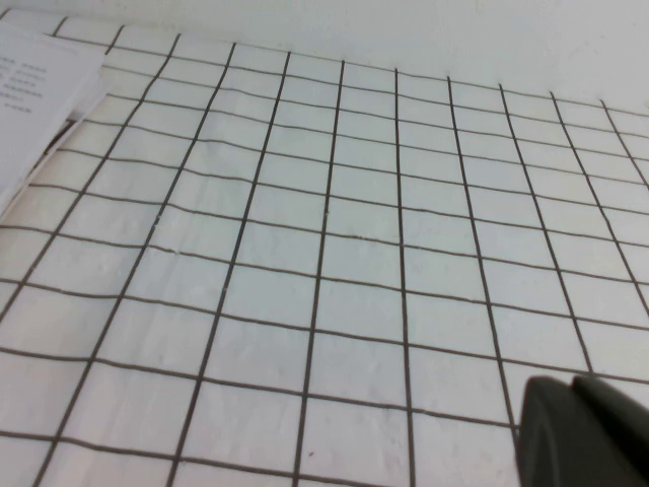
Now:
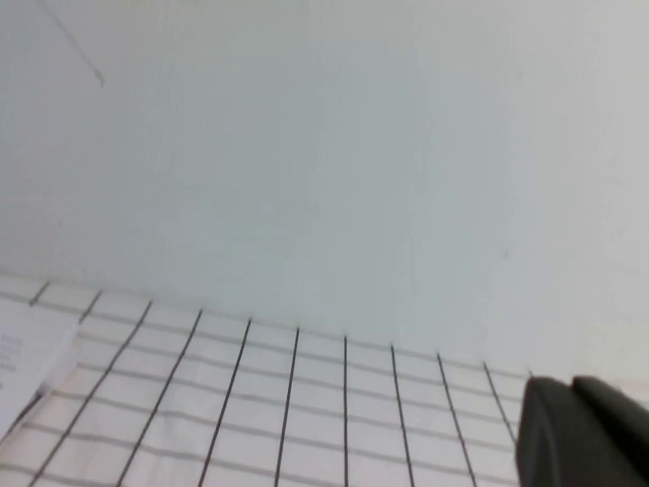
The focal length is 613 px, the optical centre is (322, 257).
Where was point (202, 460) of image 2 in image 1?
[249, 181]
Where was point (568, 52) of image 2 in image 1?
out of view
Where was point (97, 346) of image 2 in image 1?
[127, 77]
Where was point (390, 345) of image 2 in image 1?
[447, 77]
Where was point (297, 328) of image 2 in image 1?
[342, 60]
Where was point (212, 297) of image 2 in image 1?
[246, 28]
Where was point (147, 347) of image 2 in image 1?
[180, 80]
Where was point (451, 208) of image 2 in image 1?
out of view
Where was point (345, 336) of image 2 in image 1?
[395, 68]
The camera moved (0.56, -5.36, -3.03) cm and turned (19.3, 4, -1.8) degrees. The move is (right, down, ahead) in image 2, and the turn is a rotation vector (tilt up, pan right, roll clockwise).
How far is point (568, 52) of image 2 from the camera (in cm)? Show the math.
In image 1: out of view, so can't triangulate
Estimated depth ≈ 49.2 cm
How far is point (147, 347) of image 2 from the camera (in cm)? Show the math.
In image 1: (180, 80)
Lens distortion: small
Without the rotation = (180, 80) rotated by (-19.3, -4, 1.8) degrees = (143, 285)
Parallax in y = 285 - 347 = -62 px
Pixels from centre = 285 - 257 = 28 px
Depth = (focal length × move down - pixels from centre × move ahead) / parallax = (613 × (-5.36) - 28 × (-3.03)) / (-62) = (-3285.68 - (-84.84)) / (-62) = -3200.84 / (-62) = 51.6 cm
